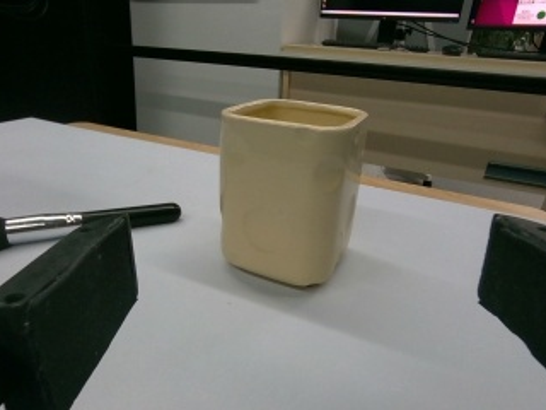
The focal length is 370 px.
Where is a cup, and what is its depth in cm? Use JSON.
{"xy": [290, 140], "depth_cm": 20.3}
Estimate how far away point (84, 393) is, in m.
0.168
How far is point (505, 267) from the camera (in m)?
0.085
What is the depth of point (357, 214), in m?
0.358
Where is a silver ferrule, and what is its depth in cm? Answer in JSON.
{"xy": [36, 222], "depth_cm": 27.7}
